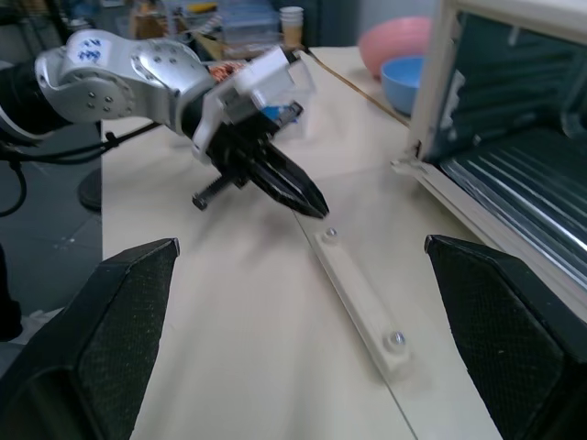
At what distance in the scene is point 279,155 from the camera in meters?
0.304

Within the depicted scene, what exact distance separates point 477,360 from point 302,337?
0.602 feet

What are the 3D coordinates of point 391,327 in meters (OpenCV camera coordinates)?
(0.069, 0.075, 0.245)

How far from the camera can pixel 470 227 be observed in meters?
0.300

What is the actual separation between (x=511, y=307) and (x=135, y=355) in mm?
74

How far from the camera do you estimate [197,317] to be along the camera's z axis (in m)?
0.268

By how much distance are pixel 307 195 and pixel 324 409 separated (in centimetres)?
15.5

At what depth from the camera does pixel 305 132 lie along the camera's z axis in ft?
1.530

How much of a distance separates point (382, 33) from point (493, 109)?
0.864 feet

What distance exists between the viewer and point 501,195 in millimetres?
313

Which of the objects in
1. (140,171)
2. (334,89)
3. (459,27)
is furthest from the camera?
(334,89)

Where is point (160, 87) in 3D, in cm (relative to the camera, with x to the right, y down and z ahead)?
(-10.2, -10.4, 28.6)

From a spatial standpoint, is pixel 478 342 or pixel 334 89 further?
pixel 334 89

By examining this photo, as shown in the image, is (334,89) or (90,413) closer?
(90,413)

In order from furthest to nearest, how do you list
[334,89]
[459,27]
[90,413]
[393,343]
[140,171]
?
[334,89], [140,171], [459,27], [393,343], [90,413]

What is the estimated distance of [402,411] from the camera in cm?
21.1

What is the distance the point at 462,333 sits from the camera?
3.28 inches

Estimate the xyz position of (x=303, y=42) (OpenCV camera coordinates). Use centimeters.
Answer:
(4.0, -50.7, 104.3)

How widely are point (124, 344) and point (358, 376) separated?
7.56 inches

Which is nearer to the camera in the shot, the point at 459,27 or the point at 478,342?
the point at 478,342

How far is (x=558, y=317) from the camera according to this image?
0.200ft

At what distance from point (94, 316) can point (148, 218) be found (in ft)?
1.013

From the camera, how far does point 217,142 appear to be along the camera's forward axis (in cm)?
28.4
